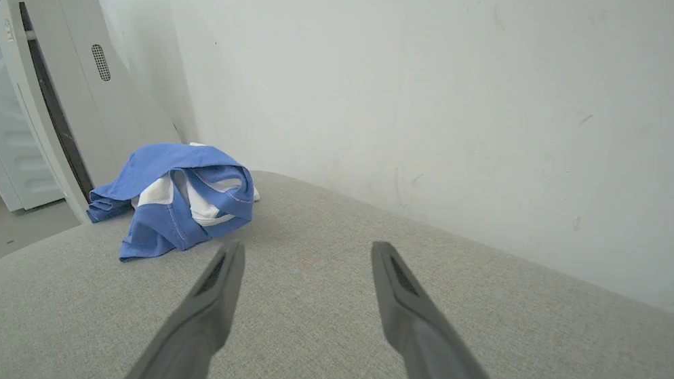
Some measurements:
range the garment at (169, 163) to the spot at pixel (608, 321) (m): 0.44
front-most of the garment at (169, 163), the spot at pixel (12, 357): spot at pixel (12, 357)
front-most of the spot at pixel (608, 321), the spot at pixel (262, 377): spot at pixel (262, 377)
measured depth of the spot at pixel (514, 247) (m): 0.50
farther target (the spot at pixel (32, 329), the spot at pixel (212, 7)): spot at pixel (212, 7)
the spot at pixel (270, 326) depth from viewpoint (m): 0.25
